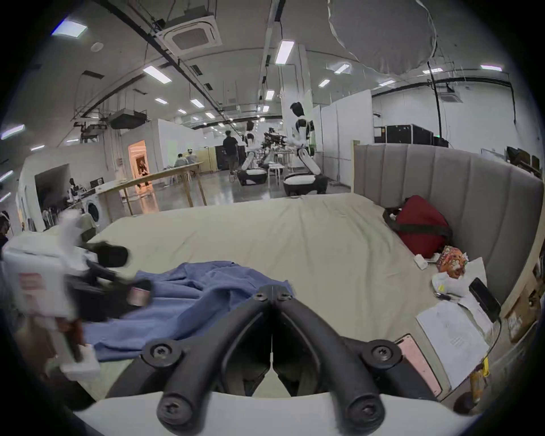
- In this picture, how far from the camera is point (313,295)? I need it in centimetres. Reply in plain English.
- Measured from the camera, point (313,295) is 33.0 centimetres away.
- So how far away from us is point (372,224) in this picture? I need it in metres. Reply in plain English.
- Relative to the camera, point (372,224) sits at a depth of 0.601 metres.
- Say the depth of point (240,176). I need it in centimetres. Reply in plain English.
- The distance from the camera to point (240,176) is 366.5 centimetres.
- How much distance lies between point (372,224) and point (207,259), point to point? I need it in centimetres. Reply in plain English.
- Straight-line distance, point (372,224) to point (207,259): 65.5 centimetres.
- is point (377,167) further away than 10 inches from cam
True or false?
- true
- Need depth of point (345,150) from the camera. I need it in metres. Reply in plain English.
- The z-distance from the camera to point (345,150) is 2.713 metres.
